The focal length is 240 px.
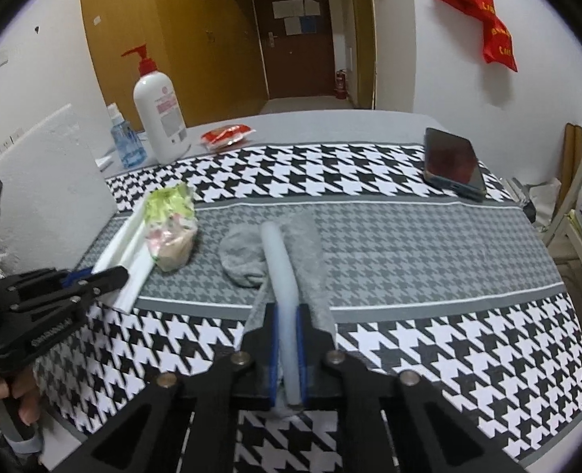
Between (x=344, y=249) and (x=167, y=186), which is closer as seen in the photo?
(x=344, y=249)

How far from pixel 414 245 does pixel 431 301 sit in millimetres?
50

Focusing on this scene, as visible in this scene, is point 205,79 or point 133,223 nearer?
point 133,223

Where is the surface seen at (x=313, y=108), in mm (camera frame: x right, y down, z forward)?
(299, -1667, 2826)

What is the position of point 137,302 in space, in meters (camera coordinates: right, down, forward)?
(-0.121, 0.051, 0.159)

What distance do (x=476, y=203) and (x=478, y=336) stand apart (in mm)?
148

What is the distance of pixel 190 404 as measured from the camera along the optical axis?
6.0 centimetres

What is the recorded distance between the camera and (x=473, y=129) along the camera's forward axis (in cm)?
96.6

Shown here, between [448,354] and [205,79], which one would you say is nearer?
[448,354]

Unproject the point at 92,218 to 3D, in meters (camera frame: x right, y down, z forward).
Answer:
(-0.236, -0.025, 0.217)

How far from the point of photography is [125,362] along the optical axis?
0.404 ft

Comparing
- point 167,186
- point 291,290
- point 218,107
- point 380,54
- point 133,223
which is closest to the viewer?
point 291,290

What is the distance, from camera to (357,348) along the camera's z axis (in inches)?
4.85

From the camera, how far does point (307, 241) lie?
0.157 meters

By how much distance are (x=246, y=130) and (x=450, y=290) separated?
0.316m

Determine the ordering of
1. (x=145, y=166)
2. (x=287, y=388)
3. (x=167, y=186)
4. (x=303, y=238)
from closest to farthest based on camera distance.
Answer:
(x=287, y=388)
(x=303, y=238)
(x=167, y=186)
(x=145, y=166)

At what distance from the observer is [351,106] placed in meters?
2.760

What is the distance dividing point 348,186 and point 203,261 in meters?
0.150

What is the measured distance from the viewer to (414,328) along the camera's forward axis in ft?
0.412

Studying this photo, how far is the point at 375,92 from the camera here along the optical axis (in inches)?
64.21

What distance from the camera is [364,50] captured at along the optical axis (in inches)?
73.58

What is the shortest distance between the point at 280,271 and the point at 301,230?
1.65 inches

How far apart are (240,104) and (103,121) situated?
142.5 cm
